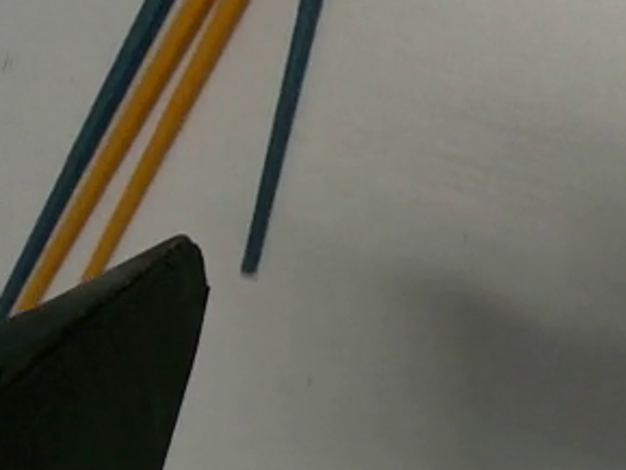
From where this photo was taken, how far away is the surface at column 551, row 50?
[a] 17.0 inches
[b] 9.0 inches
b
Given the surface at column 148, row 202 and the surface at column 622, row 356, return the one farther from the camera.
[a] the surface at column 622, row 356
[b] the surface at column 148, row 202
b
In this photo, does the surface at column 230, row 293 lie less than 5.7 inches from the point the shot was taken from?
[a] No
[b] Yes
a
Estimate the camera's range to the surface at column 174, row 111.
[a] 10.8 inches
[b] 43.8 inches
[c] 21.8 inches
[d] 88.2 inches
a
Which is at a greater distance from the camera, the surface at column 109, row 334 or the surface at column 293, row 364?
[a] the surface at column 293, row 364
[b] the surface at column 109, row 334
a
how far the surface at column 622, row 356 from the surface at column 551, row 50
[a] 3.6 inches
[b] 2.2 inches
a
